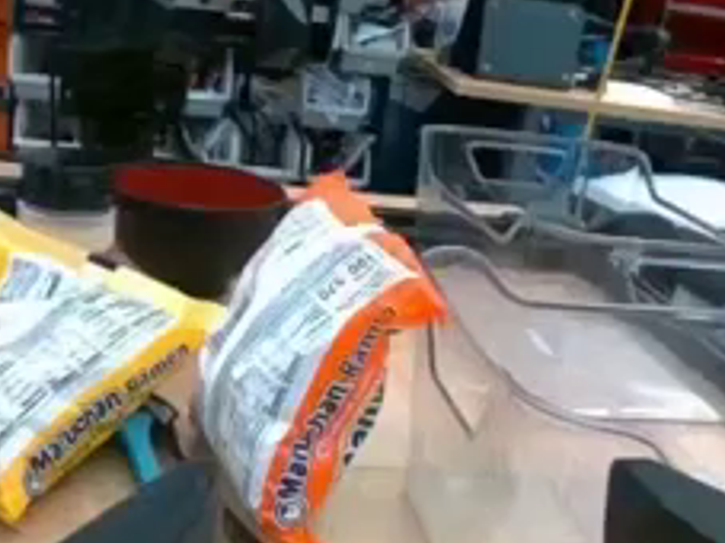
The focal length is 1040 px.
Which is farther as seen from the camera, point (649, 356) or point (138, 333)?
point (649, 356)

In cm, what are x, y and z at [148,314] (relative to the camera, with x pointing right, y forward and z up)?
(-9.7, 46.2, -2.0)

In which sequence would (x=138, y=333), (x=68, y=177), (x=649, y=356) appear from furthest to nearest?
1. (x=649, y=356)
2. (x=68, y=177)
3. (x=138, y=333)

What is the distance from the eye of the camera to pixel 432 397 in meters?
0.423

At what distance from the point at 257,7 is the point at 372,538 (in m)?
0.296

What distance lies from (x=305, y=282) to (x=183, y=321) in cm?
7.0

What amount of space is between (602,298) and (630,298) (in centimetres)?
1.5

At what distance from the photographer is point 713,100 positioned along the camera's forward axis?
8.489 feet

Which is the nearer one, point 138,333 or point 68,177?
point 138,333

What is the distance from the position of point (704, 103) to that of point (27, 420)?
2371mm

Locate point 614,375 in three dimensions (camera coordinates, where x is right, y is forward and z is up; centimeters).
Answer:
(14.0, 58.2, -5.9)

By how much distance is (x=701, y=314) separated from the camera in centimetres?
55.3

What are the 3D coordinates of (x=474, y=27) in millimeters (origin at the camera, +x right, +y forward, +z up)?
(245, 2342, 541)

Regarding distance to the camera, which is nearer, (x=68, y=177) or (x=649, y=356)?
(x=68, y=177)

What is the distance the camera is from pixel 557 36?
235.1 cm

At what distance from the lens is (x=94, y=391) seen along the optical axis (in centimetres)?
42.1

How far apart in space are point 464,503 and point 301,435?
6.7 cm

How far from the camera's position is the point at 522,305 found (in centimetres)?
50.6

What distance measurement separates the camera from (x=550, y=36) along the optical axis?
235.0 cm

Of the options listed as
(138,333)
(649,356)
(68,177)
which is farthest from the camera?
(649,356)

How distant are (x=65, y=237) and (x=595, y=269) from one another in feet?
0.873

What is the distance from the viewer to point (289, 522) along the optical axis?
40.1 cm

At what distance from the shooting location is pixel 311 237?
17.45 inches
